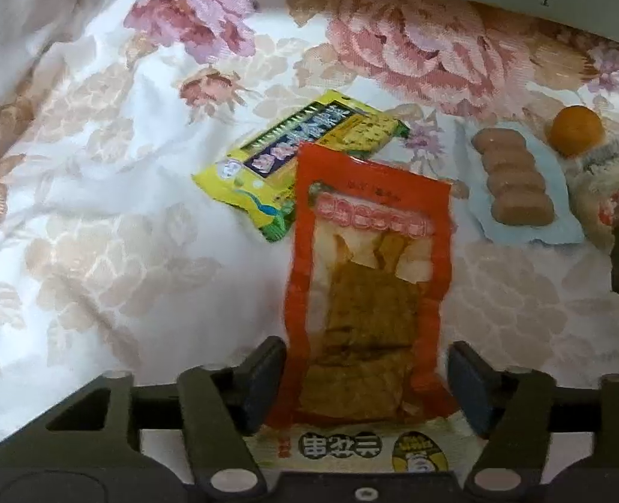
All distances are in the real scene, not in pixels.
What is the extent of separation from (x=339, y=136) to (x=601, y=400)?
0.602ft

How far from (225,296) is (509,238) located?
13.7cm

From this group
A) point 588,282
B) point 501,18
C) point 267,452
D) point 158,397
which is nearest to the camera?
point 158,397

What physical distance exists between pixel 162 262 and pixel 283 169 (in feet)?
0.24

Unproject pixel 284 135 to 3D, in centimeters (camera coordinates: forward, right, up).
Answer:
(22.6, -1.4, 6.0)

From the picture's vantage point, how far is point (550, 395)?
0.08 m

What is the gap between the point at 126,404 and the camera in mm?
82

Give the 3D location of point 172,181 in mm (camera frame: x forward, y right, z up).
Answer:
(207, -66, 33)

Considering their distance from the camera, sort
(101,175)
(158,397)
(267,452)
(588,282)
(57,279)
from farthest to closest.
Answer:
(101,175)
(588,282)
(57,279)
(267,452)
(158,397)

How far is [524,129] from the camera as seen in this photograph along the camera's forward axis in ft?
0.84

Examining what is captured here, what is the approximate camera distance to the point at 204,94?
257 mm

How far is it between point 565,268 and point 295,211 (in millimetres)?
136

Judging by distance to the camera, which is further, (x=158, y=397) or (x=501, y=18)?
(x=501, y=18)

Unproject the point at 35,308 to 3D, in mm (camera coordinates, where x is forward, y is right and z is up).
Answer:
(159, -114, -23)

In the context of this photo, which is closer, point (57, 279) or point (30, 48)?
point (57, 279)

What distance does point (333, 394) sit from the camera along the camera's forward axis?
14.5cm

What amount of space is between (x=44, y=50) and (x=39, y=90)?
0.092 ft

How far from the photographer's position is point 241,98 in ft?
0.85

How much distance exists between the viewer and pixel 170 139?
0.762ft

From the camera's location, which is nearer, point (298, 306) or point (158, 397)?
point (158, 397)

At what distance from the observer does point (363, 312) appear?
0.17m

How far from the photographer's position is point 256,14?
0.28 metres

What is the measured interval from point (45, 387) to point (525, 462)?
0.521 feet
